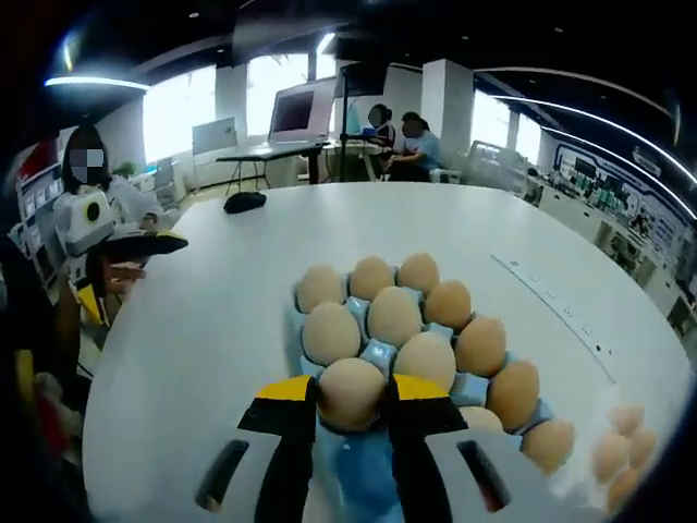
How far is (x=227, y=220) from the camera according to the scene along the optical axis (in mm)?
403

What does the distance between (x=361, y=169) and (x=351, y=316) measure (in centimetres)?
223.4

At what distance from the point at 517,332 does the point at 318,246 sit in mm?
280

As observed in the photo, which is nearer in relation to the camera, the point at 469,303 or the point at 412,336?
the point at 412,336

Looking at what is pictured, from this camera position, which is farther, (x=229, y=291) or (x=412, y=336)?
(x=229, y=291)

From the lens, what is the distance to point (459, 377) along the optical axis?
121 millimetres

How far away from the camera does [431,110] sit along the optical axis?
3.321 m

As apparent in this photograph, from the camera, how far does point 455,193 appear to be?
24.91 inches

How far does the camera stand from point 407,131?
6.173ft

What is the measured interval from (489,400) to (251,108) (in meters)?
4.811

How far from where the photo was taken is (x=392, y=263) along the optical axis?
11.65 inches

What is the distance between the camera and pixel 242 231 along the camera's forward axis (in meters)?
0.363

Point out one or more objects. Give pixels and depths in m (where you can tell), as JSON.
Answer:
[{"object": "white table", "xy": [207, 317], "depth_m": 0.202}, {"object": "blue egg tray", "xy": [359, 479]}, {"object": "brown egg", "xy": [351, 393], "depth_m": 0.095}]

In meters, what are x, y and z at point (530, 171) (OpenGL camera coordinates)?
(2.418, 1.321, -2.192)

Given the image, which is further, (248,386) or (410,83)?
(410,83)

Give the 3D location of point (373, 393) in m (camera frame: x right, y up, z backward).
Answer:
(0.010, -0.059, -0.097)

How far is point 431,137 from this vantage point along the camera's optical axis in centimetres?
186.1

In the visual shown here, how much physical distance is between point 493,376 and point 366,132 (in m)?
1.931
